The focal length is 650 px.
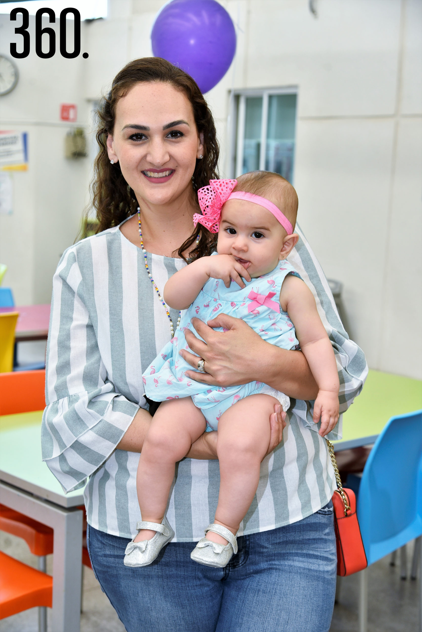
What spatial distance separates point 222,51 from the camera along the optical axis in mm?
4168

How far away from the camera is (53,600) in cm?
195

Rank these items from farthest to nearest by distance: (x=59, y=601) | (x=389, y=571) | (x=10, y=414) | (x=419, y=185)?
1. (x=419, y=185)
2. (x=389, y=571)
3. (x=10, y=414)
4. (x=59, y=601)

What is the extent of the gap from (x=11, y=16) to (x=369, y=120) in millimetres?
4041

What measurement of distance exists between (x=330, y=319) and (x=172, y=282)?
1.23 ft

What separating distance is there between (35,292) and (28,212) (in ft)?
3.02

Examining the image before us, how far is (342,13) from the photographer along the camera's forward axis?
4.98 meters

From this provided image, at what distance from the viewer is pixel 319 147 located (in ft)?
17.5

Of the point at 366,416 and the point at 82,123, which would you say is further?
the point at 82,123

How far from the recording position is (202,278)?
4.37ft

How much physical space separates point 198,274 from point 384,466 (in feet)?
4.22

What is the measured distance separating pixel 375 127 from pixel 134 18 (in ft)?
10.1

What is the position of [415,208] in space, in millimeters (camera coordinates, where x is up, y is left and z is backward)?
(764, -1456, -4664)

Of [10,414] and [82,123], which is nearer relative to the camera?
[10,414]

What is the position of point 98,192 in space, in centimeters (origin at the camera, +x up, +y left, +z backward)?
(30, 28, -161)

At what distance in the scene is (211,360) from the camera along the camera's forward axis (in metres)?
1.31

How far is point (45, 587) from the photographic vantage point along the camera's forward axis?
1.96 metres

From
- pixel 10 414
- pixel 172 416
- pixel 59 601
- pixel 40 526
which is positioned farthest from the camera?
pixel 10 414

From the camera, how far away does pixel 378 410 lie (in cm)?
305

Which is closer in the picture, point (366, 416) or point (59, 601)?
point (59, 601)

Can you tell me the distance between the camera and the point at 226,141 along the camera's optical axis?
6000 mm

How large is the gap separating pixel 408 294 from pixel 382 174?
91 cm

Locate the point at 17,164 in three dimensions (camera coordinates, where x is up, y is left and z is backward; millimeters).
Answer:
(1723, 2205, -7461)
